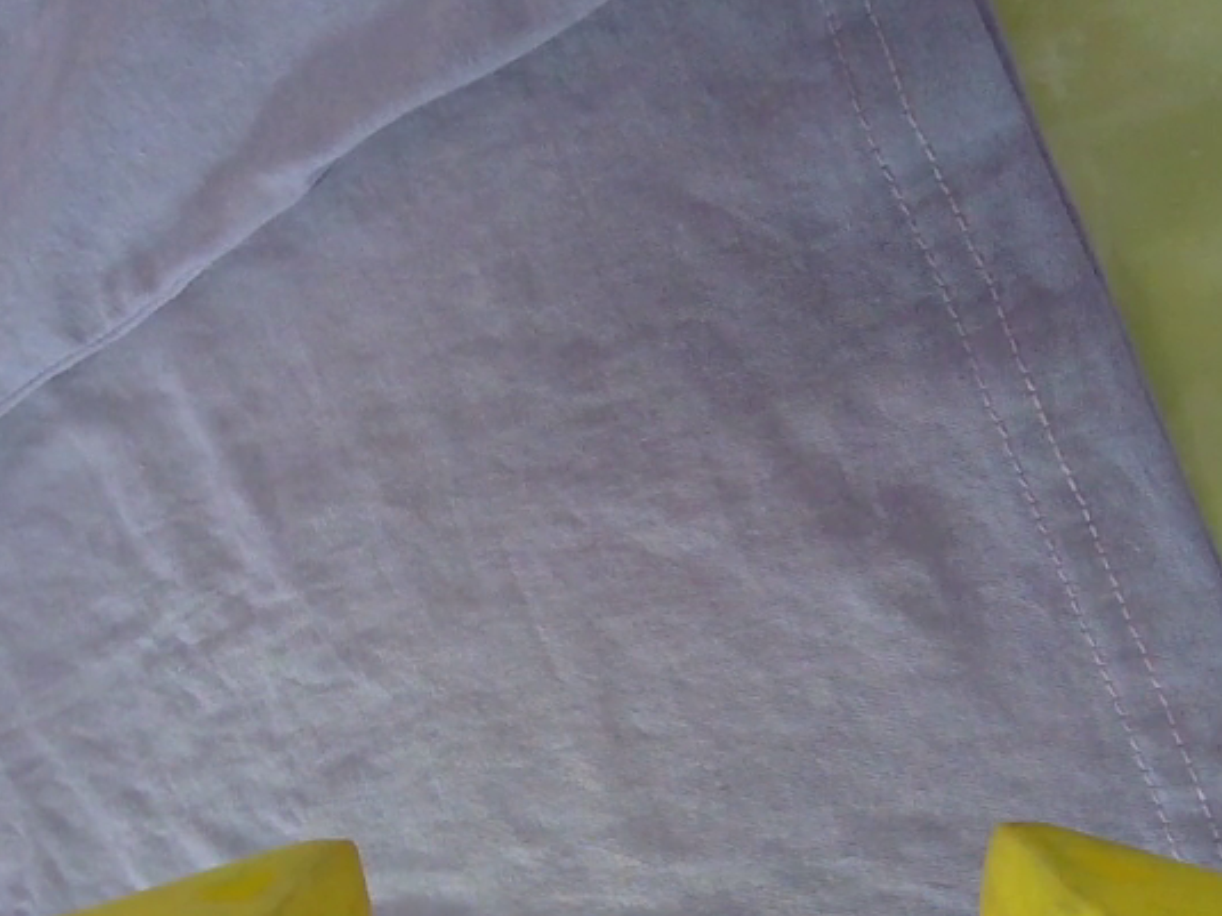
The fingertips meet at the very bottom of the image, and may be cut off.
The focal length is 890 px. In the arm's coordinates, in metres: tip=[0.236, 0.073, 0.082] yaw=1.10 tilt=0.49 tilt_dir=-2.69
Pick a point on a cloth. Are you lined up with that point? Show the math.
Cloth: pixel (642, 515)
Spot straight below the gripper: (827, 674)
Offset right in the picture ≈ -0.034 m
Offset up in the picture ≈ 0.029 m
Picture right, in the arm's axes = (cos(yaw), sin(yaw)) = (cos(1.10), sin(1.10)) = (0.454, 0.891)
Picture up, in the arm's axes = (-sin(yaw), cos(yaw)) = (-0.891, 0.454)
Move = offset right × picture right + offset up × picture up = -0.034 × (0.454, 0.891) + 0.029 × (-0.891, 0.454) = (-0.041, -0.017) m
New position = tip + move = (0.236, 0.073) + (-0.041, -0.017) = (0.195, 0.056) m
Distance to move = √((-0.041)² + (-0.017)²) = 0.044 m
Lined up (within 0.02 m)? 0.044 ≥ 0.02, so no
